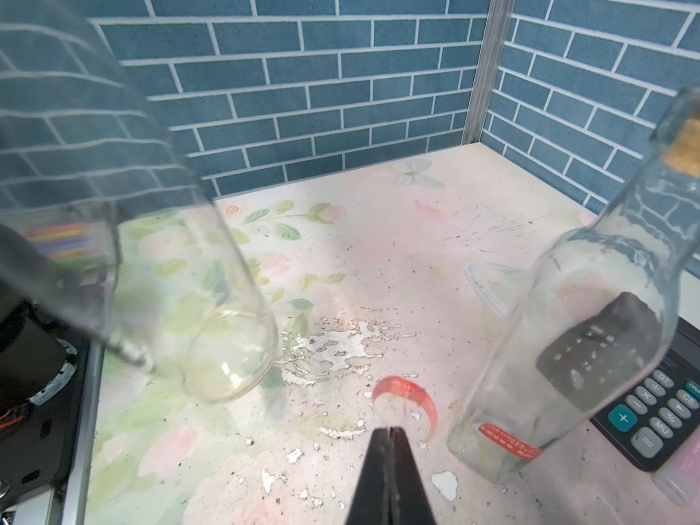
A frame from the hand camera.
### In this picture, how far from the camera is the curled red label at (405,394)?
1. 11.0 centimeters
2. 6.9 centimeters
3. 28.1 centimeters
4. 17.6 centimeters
3. 28.1 centimeters

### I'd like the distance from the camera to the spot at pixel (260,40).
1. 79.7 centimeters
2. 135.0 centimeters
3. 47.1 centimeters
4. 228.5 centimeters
3. 47.1 centimeters

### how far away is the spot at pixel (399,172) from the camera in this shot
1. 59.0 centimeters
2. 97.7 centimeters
1. 59.0 centimeters

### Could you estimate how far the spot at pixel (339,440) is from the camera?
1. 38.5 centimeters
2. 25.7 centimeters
2. 25.7 centimeters

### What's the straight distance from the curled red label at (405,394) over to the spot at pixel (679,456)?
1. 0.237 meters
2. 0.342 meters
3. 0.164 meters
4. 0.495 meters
1. 0.237 meters

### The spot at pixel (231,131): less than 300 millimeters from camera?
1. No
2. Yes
1. No

